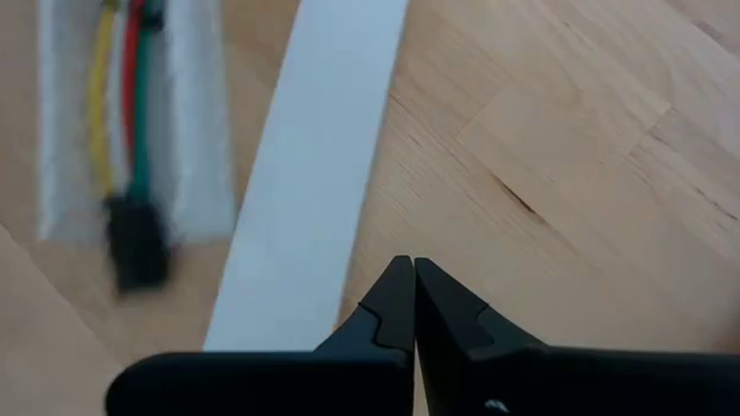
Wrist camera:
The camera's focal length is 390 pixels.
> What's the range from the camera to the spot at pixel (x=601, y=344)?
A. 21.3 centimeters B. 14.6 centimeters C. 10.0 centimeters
B. 14.6 centimeters
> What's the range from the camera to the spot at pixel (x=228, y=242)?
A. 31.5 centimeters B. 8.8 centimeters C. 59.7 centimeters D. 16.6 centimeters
D. 16.6 centimeters
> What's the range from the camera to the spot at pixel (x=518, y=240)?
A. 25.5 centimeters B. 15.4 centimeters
B. 15.4 centimeters
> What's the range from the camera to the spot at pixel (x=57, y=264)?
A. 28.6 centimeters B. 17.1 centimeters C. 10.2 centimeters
B. 17.1 centimeters
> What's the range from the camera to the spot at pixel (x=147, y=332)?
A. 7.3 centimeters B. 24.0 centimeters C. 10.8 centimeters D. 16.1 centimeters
D. 16.1 centimeters
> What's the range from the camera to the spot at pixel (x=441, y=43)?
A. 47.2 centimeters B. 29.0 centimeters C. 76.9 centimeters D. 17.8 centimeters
D. 17.8 centimeters
